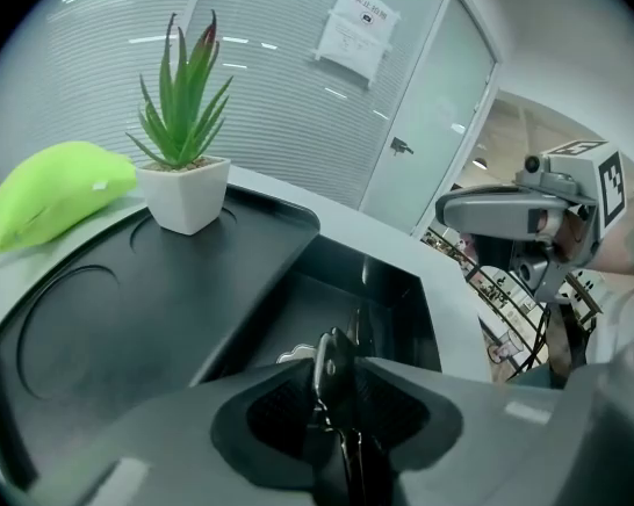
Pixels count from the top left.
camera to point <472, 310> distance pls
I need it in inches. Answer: 8.8 in
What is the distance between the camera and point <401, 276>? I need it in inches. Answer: 6.4 in
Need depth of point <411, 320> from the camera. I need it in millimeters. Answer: 140 mm
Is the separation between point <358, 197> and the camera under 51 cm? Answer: No
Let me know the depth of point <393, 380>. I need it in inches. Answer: 2.4 in
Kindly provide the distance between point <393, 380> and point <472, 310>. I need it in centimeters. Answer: 28.6 cm
